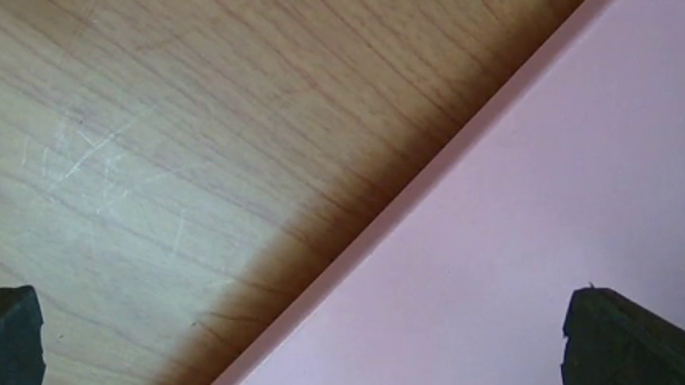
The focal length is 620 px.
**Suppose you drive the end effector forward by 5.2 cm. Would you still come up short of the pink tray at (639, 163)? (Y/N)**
Y.

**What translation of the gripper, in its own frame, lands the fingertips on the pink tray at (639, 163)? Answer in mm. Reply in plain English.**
Using the gripper's own axes, the move from the fingertips to the pink tray at (639, 163) is 105 mm right, 27 mm down and 96 mm forward.

